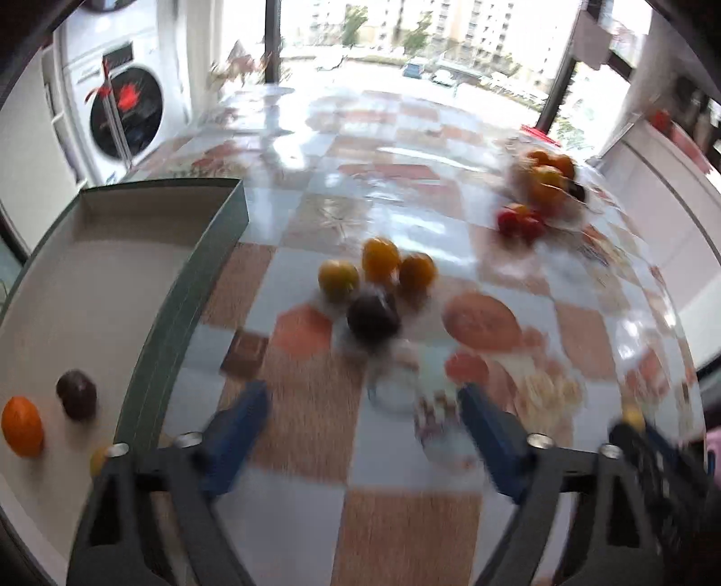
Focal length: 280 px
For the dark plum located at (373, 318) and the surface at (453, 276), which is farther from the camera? For the dark plum located at (373, 318) versus the surface at (453, 276), the deeper object is the surface at (453, 276).
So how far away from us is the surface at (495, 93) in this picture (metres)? The depth of the surface at (495, 93) is 2.106 m.
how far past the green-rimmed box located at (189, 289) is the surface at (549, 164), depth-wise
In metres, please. Subtracting the depth of the green-rimmed box located at (189, 289) from that of the surface at (549, 164) gives 0.110 m.
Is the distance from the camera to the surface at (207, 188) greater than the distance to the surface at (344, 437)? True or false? True
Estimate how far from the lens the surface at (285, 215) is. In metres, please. From the viewpoint of this photo, the surface at (285, 215) is 0.188 m away.
